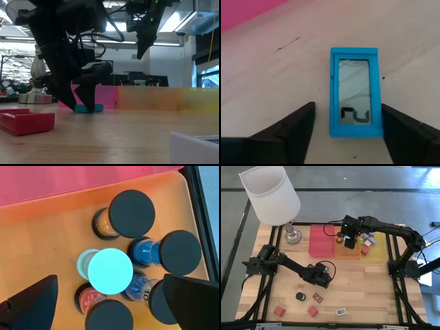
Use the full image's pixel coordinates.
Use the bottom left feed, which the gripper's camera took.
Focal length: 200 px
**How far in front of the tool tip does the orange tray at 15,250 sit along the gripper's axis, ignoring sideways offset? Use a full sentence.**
The approach-axis offset between the TCP and the orange tray at 15,250 is 0.153 m.

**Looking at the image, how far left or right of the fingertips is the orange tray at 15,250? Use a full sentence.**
Measured sideways from the fingers, the position of the orange tray at 15,250 is 0.116 m left.

